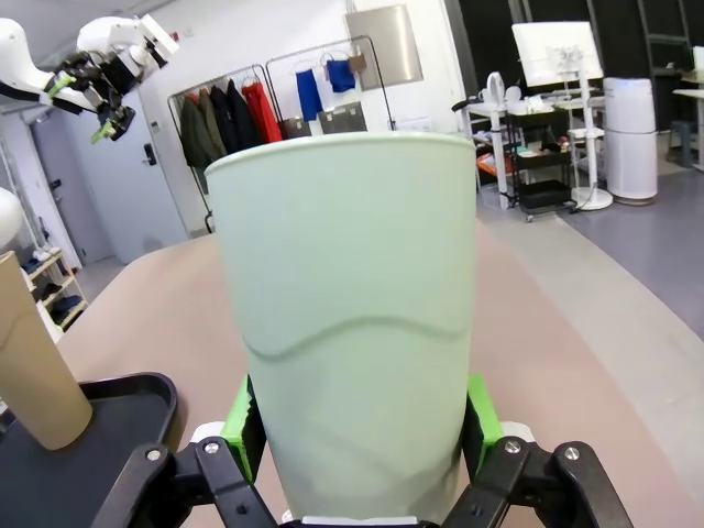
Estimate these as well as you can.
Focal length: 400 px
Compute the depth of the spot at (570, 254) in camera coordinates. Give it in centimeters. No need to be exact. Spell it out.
one hundred ninety-three centimetres

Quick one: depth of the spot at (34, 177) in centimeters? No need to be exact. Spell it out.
three hundred four centimetres

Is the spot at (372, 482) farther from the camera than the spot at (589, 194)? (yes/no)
no

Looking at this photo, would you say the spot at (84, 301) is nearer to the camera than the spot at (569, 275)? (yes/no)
no

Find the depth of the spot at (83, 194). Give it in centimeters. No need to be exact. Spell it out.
three hundred thirty-three centimetres

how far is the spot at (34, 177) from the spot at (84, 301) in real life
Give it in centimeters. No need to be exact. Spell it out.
one hundred sixty-eight centimetres

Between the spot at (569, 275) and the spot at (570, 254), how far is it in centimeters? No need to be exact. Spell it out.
twenty-two centimetres

